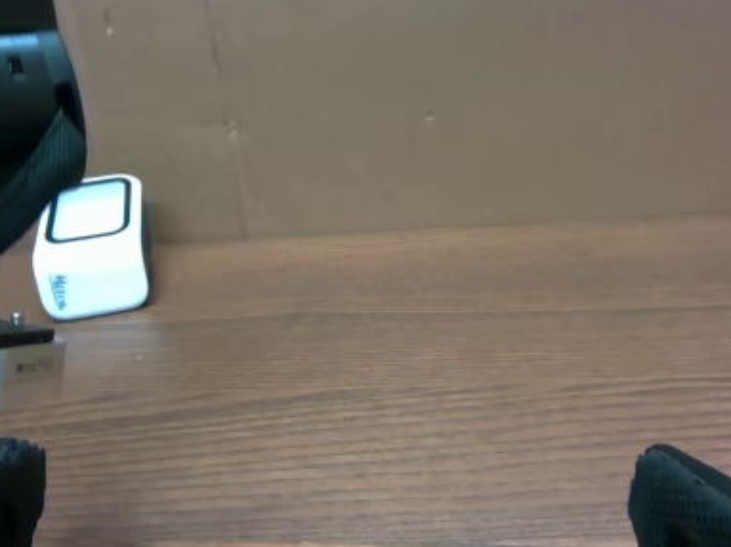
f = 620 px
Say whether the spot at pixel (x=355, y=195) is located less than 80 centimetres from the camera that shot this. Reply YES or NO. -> YES
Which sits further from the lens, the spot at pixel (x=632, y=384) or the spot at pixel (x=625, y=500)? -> the spot at pixel (x=632, y=384)
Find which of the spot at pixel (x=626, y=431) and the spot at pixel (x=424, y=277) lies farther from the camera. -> the spot at pixel (x=424, y=277)
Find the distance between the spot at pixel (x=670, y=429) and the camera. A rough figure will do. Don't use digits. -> thirty-six centimetres
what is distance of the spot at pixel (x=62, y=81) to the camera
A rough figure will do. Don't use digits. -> sixteen centimetres
